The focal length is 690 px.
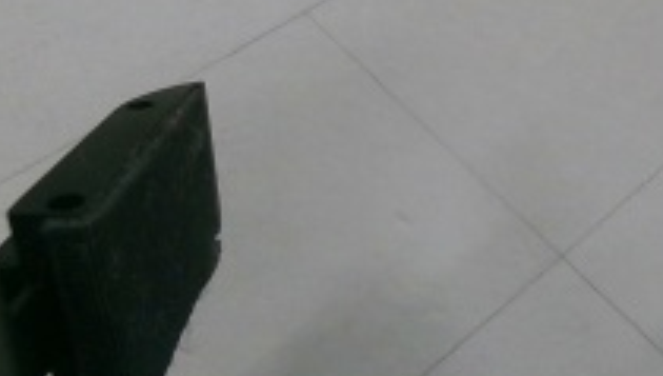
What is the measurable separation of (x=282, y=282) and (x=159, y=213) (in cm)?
5.8

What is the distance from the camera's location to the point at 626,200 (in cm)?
14.8

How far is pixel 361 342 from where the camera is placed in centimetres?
13.5

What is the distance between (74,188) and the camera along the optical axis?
0.079 m

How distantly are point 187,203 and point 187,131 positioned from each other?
10 millimetres

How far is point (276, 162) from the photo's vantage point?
15.8 centimetres

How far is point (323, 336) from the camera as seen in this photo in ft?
0.445

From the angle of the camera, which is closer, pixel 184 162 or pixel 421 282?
pixel 184 162

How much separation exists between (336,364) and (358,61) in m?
0.077

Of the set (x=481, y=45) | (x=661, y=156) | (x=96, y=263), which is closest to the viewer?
(x=96, y=263)

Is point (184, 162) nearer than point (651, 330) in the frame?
Yes

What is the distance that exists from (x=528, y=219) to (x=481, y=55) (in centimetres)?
4.8

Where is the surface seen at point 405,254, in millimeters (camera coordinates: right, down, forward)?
(16, 14, 144)

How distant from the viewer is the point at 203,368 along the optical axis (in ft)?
0.439

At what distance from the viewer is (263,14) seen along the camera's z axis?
0.598 feet

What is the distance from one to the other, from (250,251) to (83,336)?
70mm

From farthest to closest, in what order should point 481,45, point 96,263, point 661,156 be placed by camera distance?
point 481,45
point 661,156
point 96,263

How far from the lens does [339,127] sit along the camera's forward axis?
162 mm

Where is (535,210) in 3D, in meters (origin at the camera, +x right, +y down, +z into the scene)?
(0.045, 0.005, 0.148)

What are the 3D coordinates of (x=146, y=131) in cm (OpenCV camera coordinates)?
(-2.3, -0.7, 9.1)

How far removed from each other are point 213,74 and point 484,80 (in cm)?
6.7

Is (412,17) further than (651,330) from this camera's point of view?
Yes

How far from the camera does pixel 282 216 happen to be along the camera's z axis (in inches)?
5.92
